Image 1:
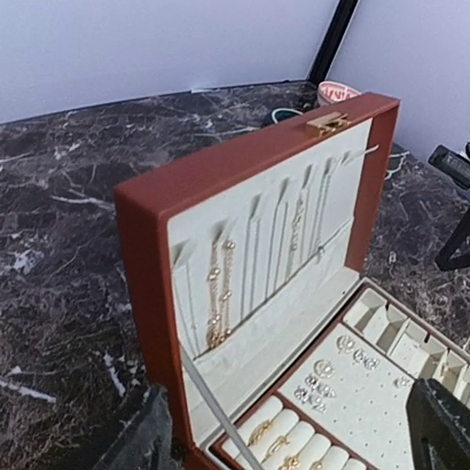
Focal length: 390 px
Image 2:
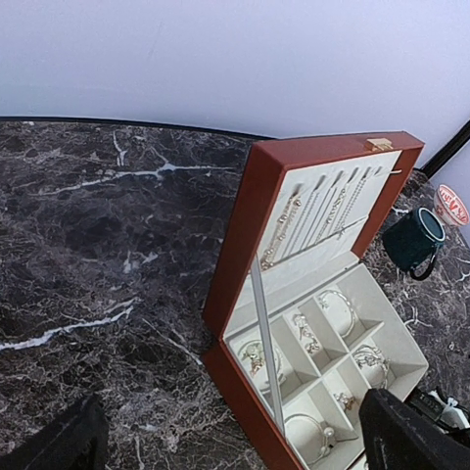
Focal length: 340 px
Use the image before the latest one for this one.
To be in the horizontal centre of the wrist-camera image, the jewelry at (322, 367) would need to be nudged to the left.
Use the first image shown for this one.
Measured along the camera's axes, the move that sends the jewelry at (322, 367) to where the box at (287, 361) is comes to 2.6cm left, 0.6cm up and 0.1cm back.
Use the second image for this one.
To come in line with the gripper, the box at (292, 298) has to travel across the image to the left.
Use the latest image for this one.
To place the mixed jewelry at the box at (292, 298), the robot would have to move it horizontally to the left in the image.
